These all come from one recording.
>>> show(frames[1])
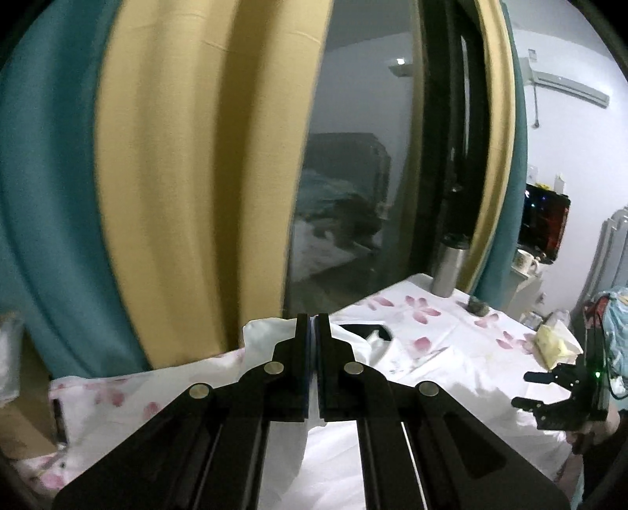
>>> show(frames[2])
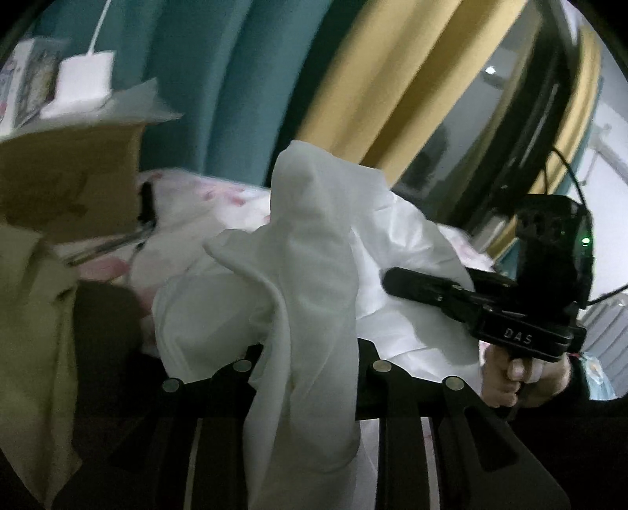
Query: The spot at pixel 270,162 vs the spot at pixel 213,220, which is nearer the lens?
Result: The spot at pixel 213,220.
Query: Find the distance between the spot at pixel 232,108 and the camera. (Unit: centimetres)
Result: 28.8 cm.
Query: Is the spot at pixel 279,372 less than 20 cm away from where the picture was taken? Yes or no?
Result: Yes.
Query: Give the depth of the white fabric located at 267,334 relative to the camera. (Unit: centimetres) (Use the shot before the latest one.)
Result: 14.7 cm.
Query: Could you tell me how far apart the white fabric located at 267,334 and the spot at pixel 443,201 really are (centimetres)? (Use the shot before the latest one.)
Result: 98.3 cm.
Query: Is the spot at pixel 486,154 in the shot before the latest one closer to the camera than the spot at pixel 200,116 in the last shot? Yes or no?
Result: No.
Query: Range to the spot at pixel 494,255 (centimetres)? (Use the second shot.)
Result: 97.6 cm.
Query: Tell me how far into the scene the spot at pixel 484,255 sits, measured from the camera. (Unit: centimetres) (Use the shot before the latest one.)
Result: 84.0 cm.
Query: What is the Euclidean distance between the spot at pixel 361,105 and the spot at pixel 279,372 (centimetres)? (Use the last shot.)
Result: 39.2 cm.
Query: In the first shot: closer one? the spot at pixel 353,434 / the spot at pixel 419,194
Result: The spot at pixel 353,434.
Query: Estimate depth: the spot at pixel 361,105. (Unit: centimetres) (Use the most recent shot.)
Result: 33.2 cm.
